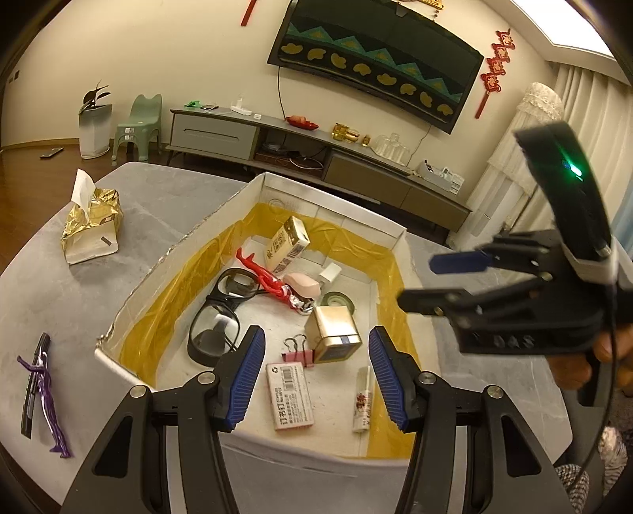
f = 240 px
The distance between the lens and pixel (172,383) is 0.6 feet.
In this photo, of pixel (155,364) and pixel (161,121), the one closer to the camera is pixel (155,364).
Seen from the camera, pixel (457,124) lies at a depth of 4.8 feet.
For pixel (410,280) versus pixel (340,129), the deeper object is pixel (340,129).
